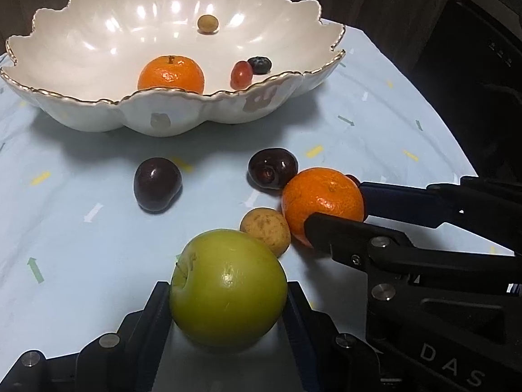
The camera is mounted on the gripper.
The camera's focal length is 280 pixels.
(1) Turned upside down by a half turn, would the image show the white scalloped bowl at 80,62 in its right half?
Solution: yes
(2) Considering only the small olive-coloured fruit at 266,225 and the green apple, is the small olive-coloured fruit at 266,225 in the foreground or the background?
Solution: the background
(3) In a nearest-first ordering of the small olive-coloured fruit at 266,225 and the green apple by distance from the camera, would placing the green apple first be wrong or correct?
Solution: correct
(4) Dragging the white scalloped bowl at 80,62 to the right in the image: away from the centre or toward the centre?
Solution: toward the centre
